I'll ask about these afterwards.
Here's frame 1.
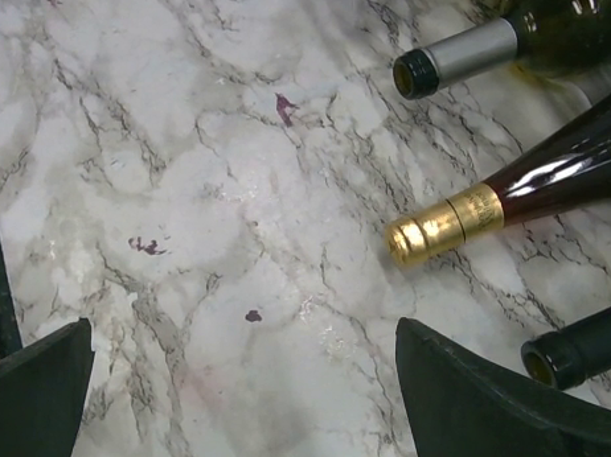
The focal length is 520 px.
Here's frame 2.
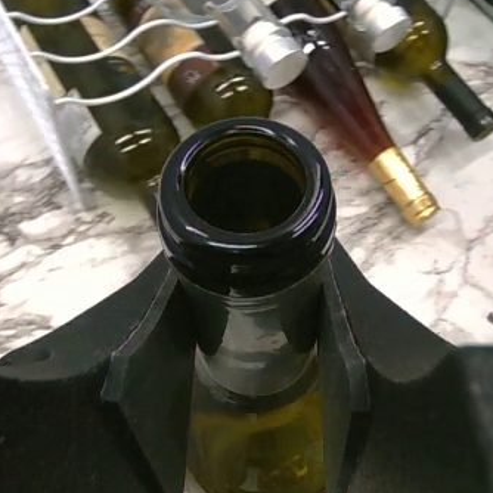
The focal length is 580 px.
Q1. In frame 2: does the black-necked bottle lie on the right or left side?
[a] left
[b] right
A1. [a] left

